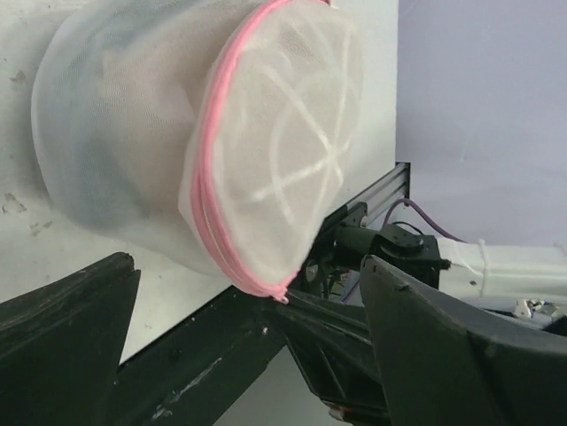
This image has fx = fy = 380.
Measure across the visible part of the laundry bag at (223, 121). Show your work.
True size ~ 18.4 cm
Endpoints: (46, 51), (344, 170)
Size in the image = sqrt((344 - 46)**2 + (170 - 51)**2) = 321 px
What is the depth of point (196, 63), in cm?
16.7
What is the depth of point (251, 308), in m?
0.428
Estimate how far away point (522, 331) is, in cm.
7.6
